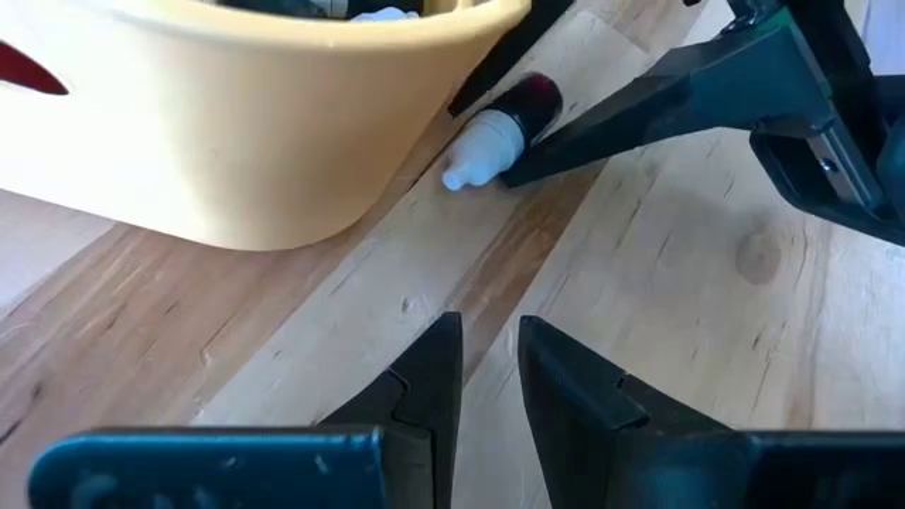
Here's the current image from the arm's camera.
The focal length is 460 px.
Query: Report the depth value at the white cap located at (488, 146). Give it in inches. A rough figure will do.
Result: Looks like 5 in.
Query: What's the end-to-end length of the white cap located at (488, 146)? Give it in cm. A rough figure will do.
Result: Roughly 3 cm.
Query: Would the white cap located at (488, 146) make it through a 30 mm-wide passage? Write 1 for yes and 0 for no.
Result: 1
